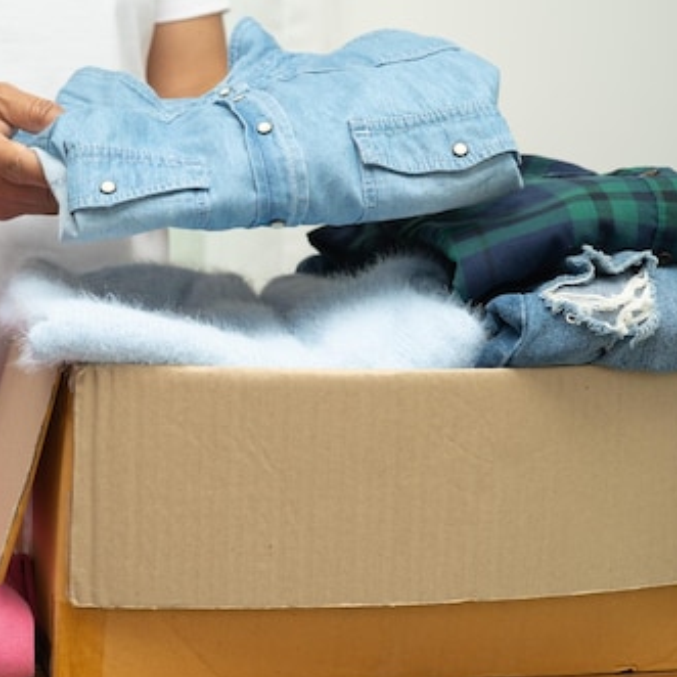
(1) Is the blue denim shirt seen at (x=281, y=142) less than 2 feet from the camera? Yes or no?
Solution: No.
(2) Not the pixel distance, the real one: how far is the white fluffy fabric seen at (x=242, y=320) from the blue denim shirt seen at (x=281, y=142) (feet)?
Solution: About 0.4 feet.
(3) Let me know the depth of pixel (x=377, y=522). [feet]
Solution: About 4.1 feet.
